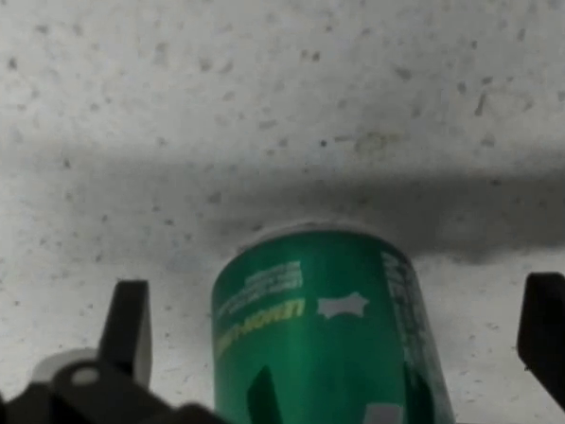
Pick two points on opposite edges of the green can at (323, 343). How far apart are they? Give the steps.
Physical size ≈ 5.4 cm
Edges: (211, 352), (433, 335)
Size in pixels = sqrt((433 - 211)^2 + (352 - 335)^2) = 223 px
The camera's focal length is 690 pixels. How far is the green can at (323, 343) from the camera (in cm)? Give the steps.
Depth = focal length * physical size / size in pixels = 690 * 5.4 / 223 = 16.7 cm
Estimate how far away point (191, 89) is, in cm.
14.5
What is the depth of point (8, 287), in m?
0.198
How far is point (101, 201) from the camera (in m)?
0.172
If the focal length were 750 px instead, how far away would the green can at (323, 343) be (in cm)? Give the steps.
Depth = focal length * physical size / size in pixels = 750 * 5.4 / 223 = 18.2 cm
